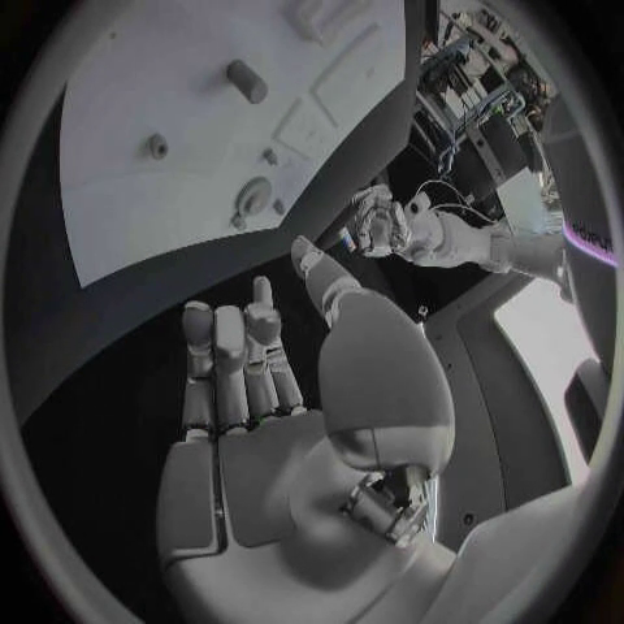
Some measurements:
Query: How far back from the lens is the spot at pixel (183, 144)?
Result: It's about 9.7 cm away.
Query: Which one's further back, the spot at pixel (308, 147) or the spot at pixel (220, 273)?
Result: Farther: the spot at pixel (220, 273)
Query: what depth is the spot at pixel (209, 216) at
Result: I'd estimate 20.4 cm.
Query: What is the depth value of the spot at pixel (258, 198)?
Result: It's 22.6 cm away.
Query: which one closer to camera, the spot at pixel (211, 233) or the spot at pixel (411, 178)?
Result: Going with the spot at pixel (211, 233).
Query: Judging from the image, how far is the spot at pixel (211, 233) from the spot at pixel (411, 178)?
Result: Around 328.1 cm, point to point.
